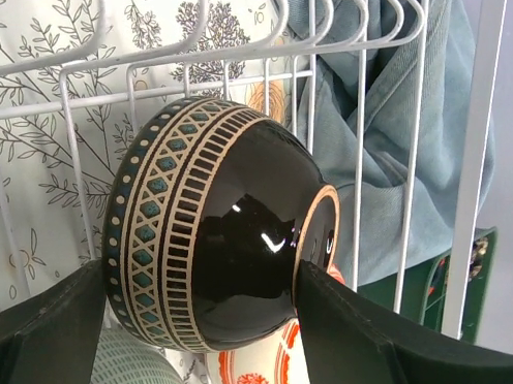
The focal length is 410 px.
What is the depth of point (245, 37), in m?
0.238
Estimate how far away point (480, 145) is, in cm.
21.6
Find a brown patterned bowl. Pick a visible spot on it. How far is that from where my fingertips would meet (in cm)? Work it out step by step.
Where the fingertips would meet: pixel (201, 270), depth ~ 14.9 cm
Brown patterned bowl: pixel (219, 203), depth ~ 13.1 cm
Ahead = object depth - fingertip depth = 13.1 - 14.9 = -1.8 cm
Right of the fingertips ~ 0.6 cm
Down from the fingertips ~ -2.4 cm
Total distance = sqrt(ahead**2 + right**2 + down**2) = sqrt((-1.8)**2 + 0.6**2 + (-2.4)**2) = 3.1 cm
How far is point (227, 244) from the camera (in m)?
0.131
